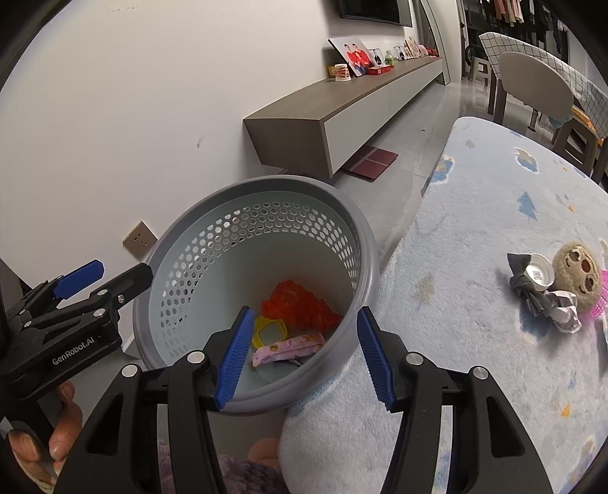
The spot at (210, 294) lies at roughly 13.4 in from the camera.
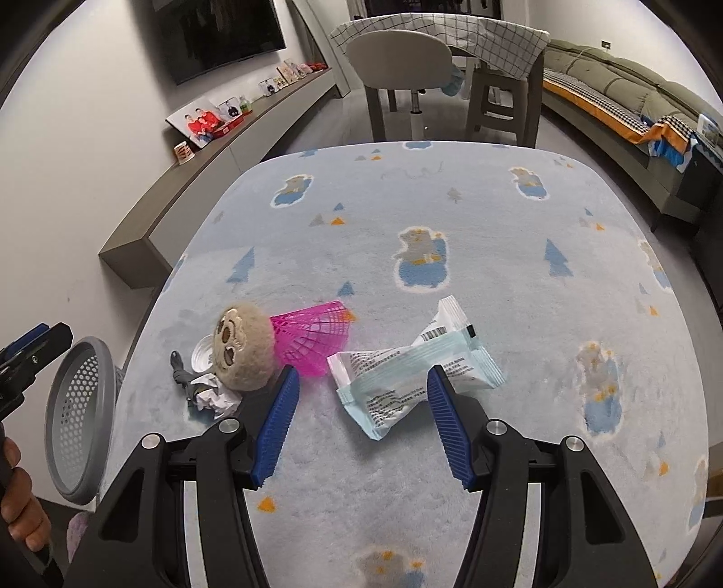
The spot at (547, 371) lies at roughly 7.2 in from the camera.
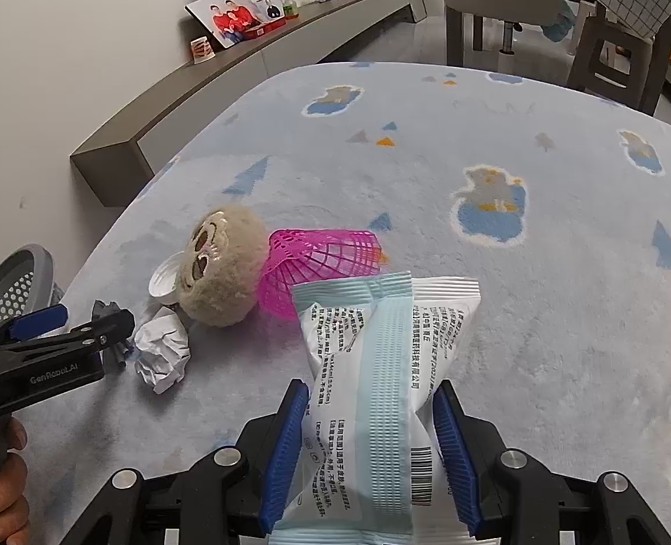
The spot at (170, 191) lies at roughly 12.6 in from the camera.
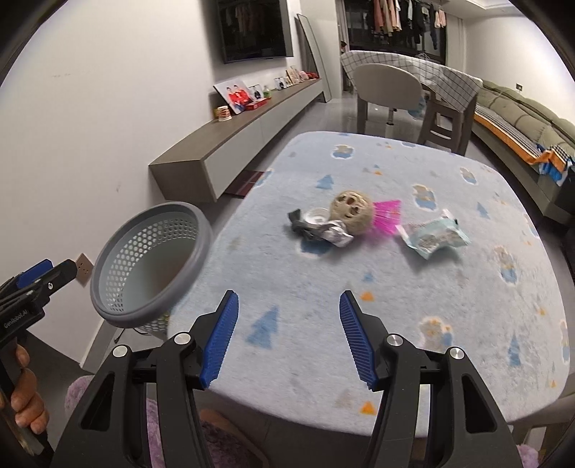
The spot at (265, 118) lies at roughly 43.9 in from the camera.
